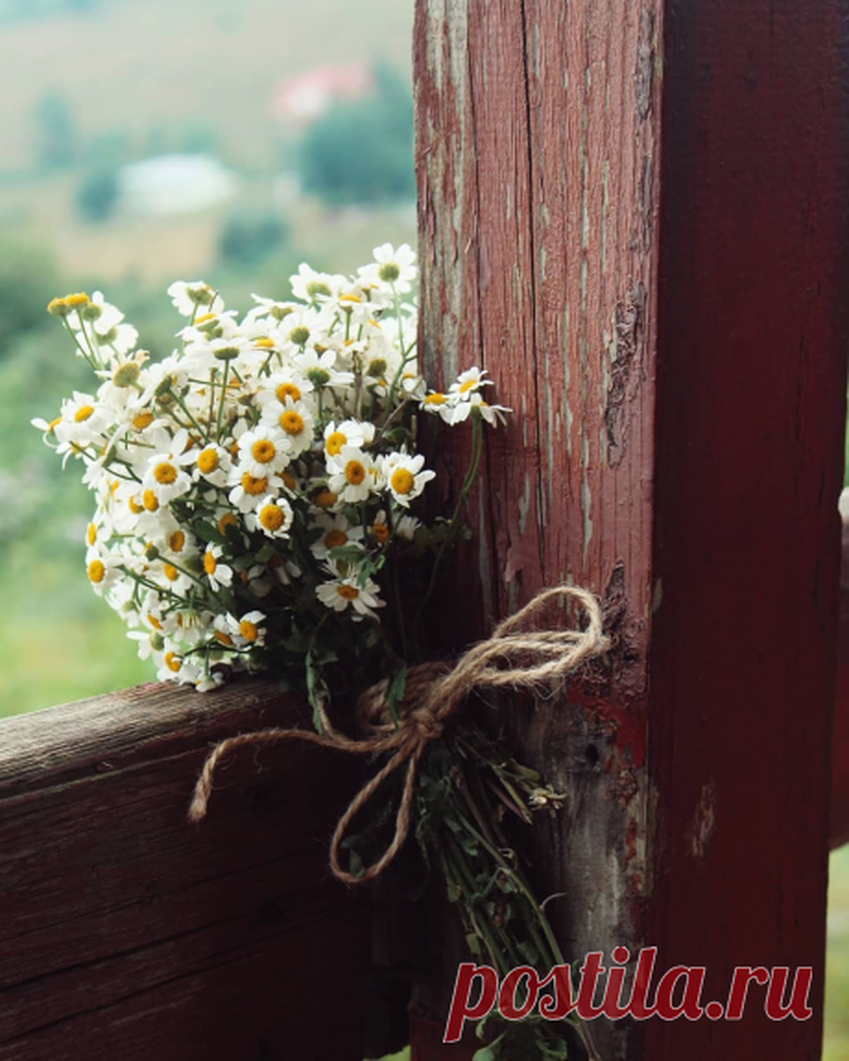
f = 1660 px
<question>How wide does the bouquet of white daisies at pixel (264, 476) measure in cm?</question>
<answer>14.4 cm</answer>
<question>Please, the length of the white daisy flower at pixel (168, 471) in cm?</question>
<answer>2.7 cm</answer>
<question>How long does the knot in twine measure from end to end in cm?</question>
<answer>16.9 cm</answer>
<question>distance from camera to the bouquet of white daisies at pixel (264, 476) in cm?</question>
<answer>58.8 cm</answer>
